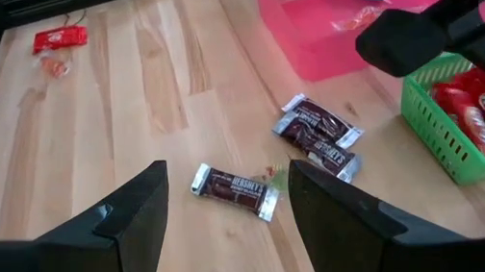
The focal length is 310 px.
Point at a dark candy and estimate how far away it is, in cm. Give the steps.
Location: (232, 191)
Edge pixels: (194, 175), (275, 206)
Size in pixels = sqrt((275 - 194)^2 + (206 - 175)^2) = 87 px
True size ≈ 8.0 cm
Depth = focal length * true size / size in pixels = 310 * 8.0 / 87 = 28.5 cm
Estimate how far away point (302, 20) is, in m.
0.44
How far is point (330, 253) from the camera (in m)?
0.08
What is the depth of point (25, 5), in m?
0.56
